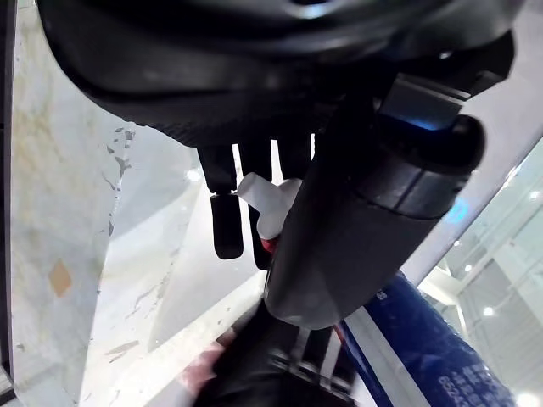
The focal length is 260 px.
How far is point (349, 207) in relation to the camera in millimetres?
53

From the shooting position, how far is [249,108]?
0.207 feet

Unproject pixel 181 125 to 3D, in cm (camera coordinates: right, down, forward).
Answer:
(-2.8, -2.4, 7.1)

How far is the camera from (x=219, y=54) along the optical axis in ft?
0.157

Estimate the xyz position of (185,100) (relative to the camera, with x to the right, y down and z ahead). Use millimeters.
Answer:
(-23, -26, 59)

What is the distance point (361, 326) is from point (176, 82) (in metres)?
0.094

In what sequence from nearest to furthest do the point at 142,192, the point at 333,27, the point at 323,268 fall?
the point at 333,27
the point at 323,268
the point at 142,192

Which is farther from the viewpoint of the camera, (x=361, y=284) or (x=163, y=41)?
(x=361, y=284)

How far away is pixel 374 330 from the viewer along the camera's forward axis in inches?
3.57

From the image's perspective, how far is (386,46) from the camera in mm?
45

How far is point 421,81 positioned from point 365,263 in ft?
0.131

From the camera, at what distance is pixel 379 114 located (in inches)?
1.93

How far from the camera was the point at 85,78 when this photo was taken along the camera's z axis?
0.179 feet

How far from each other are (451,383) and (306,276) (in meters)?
0.053

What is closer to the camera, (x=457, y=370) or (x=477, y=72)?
(x=477, y=72)

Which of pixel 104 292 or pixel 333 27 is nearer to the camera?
pixel 333 27

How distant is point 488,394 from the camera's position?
7.5 cm

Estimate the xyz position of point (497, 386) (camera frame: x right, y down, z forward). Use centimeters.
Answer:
(6.4, 5.2, 7.6)

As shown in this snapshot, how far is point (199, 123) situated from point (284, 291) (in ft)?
0.179

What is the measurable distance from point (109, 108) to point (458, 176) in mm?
77

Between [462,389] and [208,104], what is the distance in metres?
0.104

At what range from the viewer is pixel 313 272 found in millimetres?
68

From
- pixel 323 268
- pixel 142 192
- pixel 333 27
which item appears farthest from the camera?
pixel 142 192
